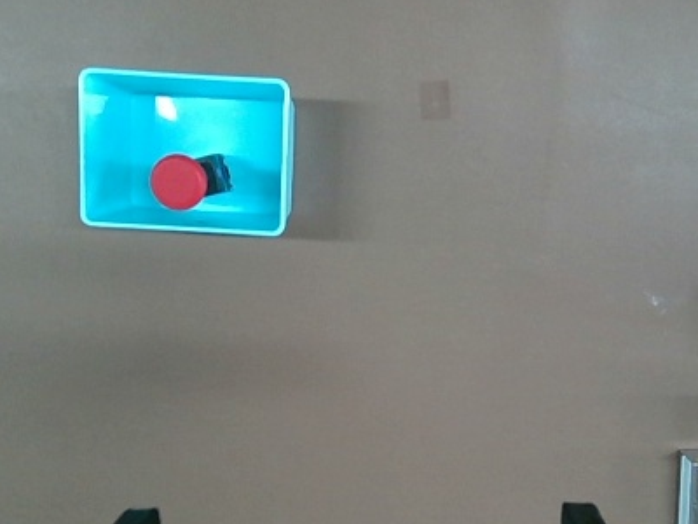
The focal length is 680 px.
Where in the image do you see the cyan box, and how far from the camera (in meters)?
(184, 77), 0.476 meters

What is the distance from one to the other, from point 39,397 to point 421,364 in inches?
12.76

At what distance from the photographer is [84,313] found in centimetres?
57.9

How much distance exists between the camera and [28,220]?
1.872 ft

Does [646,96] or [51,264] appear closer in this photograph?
[646,96]

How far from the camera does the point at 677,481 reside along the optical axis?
0.565 m

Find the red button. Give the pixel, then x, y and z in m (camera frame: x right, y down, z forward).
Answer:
(177,182), at (-0.118, -0.055, 0.480)

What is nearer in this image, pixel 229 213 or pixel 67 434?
pixel 229 213

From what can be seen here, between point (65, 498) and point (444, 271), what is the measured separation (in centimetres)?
38.2

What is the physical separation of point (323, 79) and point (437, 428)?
30.4 cm

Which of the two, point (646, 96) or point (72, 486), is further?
point (72, 486)

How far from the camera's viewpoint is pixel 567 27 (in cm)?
51.8

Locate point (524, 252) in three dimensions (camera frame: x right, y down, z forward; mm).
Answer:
(144, -8, 546)

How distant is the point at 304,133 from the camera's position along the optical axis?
545 mm

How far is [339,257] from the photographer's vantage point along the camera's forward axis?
0.558 metres

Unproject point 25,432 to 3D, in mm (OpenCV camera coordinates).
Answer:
(-274, 145, 598)

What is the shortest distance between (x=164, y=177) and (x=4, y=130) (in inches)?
6.87

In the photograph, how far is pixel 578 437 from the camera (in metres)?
0.566

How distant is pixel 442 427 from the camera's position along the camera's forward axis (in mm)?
573
